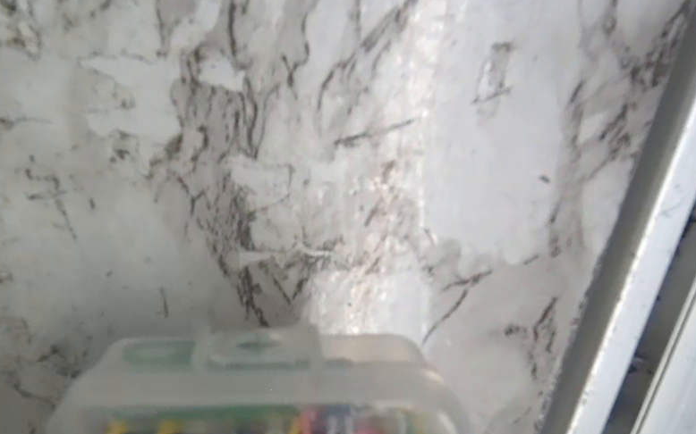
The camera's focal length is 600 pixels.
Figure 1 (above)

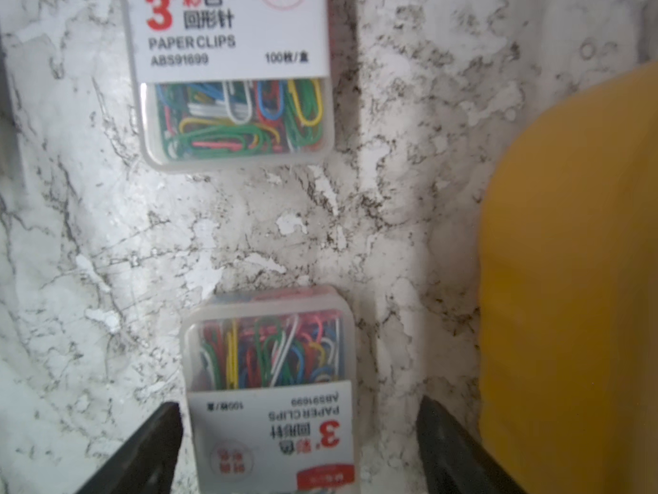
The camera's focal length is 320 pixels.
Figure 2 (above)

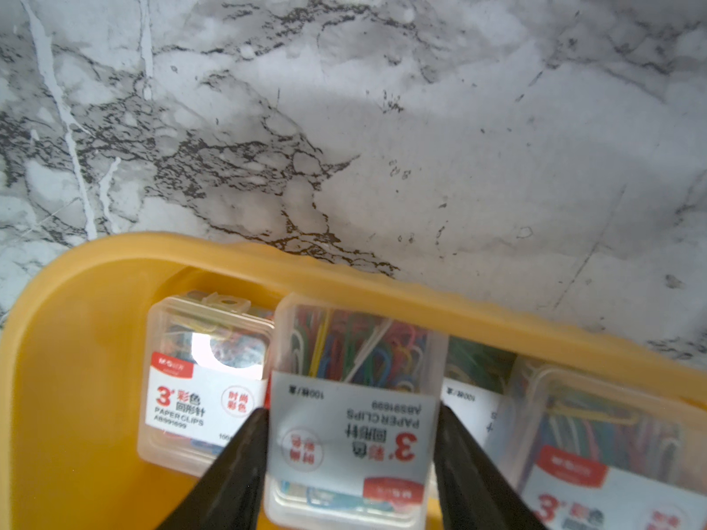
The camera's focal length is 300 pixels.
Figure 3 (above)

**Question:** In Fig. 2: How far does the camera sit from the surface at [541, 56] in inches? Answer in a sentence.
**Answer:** The camera is separated from the surface at [541, 56] by 5 inches.

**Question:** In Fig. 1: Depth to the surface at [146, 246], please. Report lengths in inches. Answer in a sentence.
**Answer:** The surface at [146, 246] appears at a camera distance of 4 inches.

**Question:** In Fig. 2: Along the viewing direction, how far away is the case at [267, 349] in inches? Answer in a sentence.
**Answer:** The case at [267, 349] has a depth from the camera of 4 inches.

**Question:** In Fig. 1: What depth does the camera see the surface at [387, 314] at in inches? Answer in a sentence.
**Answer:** As far as I can tell, the surface at [387, 314] is 5 inches from the camera.

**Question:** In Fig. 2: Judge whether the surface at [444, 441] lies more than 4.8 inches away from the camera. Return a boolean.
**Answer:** False

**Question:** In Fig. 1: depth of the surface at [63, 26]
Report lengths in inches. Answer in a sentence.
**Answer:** The camera depth at the surface at [63, 26] is 4 inches.

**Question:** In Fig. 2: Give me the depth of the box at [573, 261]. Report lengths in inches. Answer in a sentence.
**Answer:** The camera's distance to the box at [573, 261] comes out to 3 inches.

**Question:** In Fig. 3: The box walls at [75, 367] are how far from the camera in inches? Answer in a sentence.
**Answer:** The box walls at [75, 367] sit 4 inches from the camera.

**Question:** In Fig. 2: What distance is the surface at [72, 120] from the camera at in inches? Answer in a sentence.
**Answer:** As far as I can tell, the surface at [72, 120] is 4 inches from the camera.

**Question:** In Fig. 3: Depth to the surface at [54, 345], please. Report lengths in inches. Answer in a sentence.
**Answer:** The z-distance from the camera to the surface at [54, 345] is 3 inches.

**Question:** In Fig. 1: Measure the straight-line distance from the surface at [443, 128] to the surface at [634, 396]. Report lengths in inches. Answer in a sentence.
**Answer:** Measured point to point, the surface at [443, 128] and the surface at [634, 396] are 3 inches apart.

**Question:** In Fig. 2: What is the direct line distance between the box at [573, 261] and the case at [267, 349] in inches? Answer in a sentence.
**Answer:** The actual distance between the box at [573, 261] and the case at [267, 349] is close to 3 inches.

